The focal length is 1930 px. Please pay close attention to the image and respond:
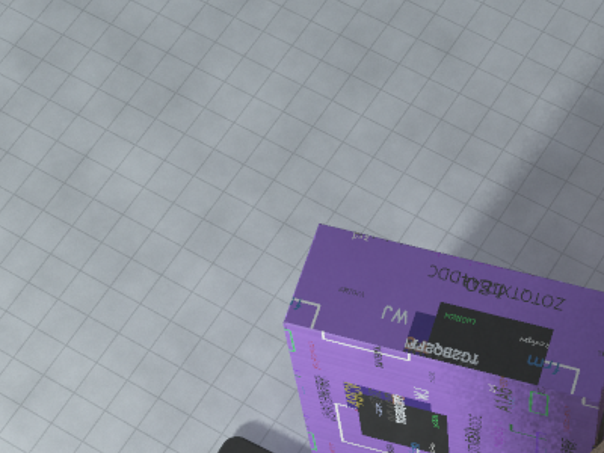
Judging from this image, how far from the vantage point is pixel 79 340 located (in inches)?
49.68

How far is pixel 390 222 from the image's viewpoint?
50.52 inches

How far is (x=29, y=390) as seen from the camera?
1.248 metres

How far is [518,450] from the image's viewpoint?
1.064 meters

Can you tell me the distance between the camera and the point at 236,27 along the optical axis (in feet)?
4.495

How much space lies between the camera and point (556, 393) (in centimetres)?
98.1

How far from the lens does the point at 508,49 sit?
1341 millimetres

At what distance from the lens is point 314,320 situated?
1.012m

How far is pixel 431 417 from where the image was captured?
1.062m
